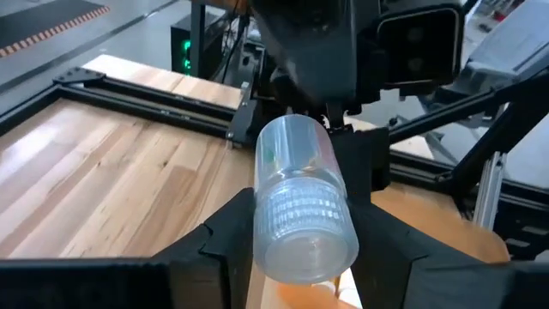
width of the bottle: 30 mm.
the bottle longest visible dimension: 66 mm.
